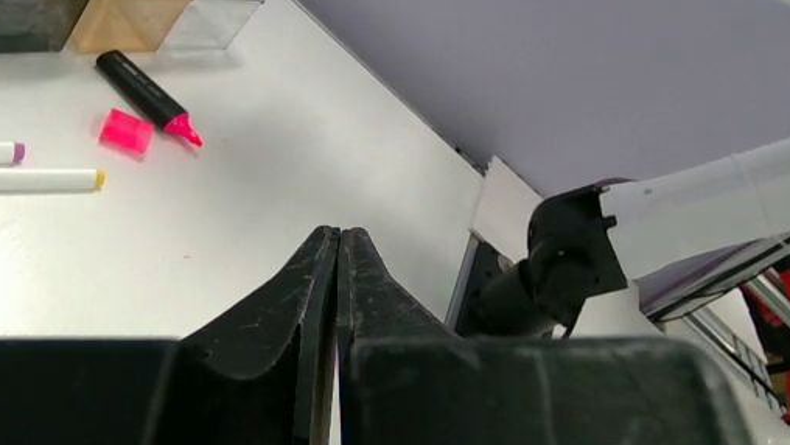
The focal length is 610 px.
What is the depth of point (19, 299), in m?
0.31
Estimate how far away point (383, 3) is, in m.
0.75
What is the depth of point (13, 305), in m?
0.30
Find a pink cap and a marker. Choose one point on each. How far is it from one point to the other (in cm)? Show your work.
Pink cap: pixel (125, 131), depth ≈ 41.1 cm
Marker: pixel (134, 84), depth ≈ 44.4 cm
Gap in the image plane ≈ 3.7 cm
Depth gap = 44.4 - 41.1 = 3.3 cm
Total distance = √(gap in the image plane² + depth gap²) = √(3.7² + 3.3²) = 5.0 cm
